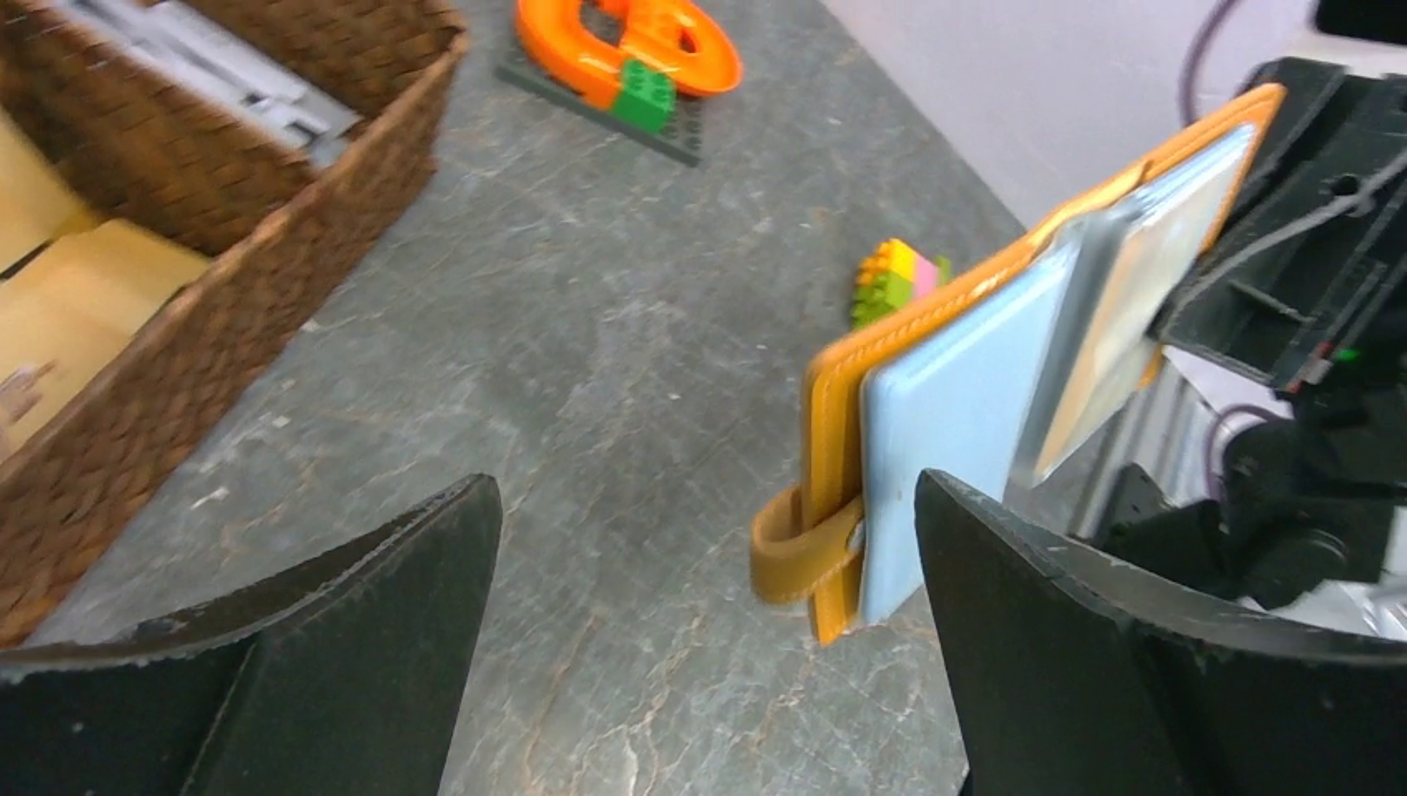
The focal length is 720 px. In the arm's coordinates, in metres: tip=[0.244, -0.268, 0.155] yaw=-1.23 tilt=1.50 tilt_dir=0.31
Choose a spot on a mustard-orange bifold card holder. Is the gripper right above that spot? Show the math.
Mustard-orange bifold card holder: pixel (808, 548)
Where the gripper would land: (515, 658)
Gap right in the picture ≈ 0.023 m
Gap up in the picture ≈ -0.010 m (measured in the arm's xy plane; from this camera angle, the point appears above the landing spot)
Picture right, in the arm's axes = (cos(yaw), sin(yaw)) = (cos(-1.23), sin(-1.23)) = (0.334, -0.942)
Picture up, in the arm's axes = (-sin(yaw), cos(yaw)) = (0.942, 0.334)
Move = gap right × picture right + gap up × picture up = 0.023 × (0.334, -0.942) + (-0.010) × (0.942, 0.334) = (-0.002, -0.025) m
Goal = tip + move = (0.244, -0.268) + (-0.002, -0.025) = (0.242, -0.293) m
Distance to move = √((-0.002)² + (-0.025)²) = 0.025 m
Lined up (within 0.02 m)? 0.025 ≥ 0.02, so no
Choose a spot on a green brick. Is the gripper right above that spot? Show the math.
Green brick: pixel (642, 106)
Where the gripper would land: (515, 658)
Gap right in the picture ≈ 0.016 m
Gap up in the picture ≈ 0.301 m
Picture right, in the arm's axes = (cos(yaw), sin(yaw)) = (cos(-1.23), sin(-1.23)) = (0.334, -0.942)
Picture up, in the arm's axes = (-sin(yaw), cos(yaw)) = (0.942, 0.334)
Move = gap right × picture right + gap up × picture up = 0.016 × (0.334, -0.942) + 0.301 × (0.942, 0.334) = (0.289, 0.085) m
Goal = tip + move = (0.244, -0.268) + (0.289, 0.085) = (0.533, -0.183) m
Distance to move = √(0.289² + 0.085²) = 0.301 m
Lined up (within 0.02 m)? 0.301 ≥ 0.02, so no
